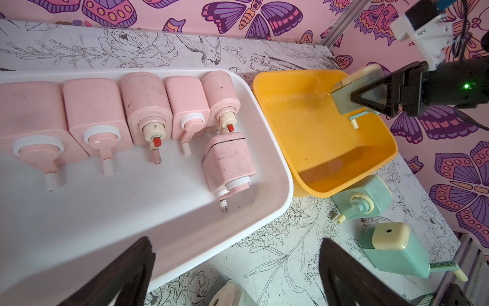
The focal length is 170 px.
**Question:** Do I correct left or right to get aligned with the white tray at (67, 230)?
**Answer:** Left, no doubt.

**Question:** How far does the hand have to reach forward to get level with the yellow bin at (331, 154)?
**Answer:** 304 mm from the fingertips.

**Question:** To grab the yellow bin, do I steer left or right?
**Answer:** Right.

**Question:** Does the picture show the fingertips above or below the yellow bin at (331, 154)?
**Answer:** The fingertips appear below the yellow bin at (331, 154) in the picture.

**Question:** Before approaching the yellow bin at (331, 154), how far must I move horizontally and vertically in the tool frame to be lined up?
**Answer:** The alignment correction needed for the yellow bin at (331, 154) in the tool frame is 233 mm to the right and 110 mm down.

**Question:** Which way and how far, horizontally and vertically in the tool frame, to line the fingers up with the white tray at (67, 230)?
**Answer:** Shift 199 mm to the left and 82 mm down.

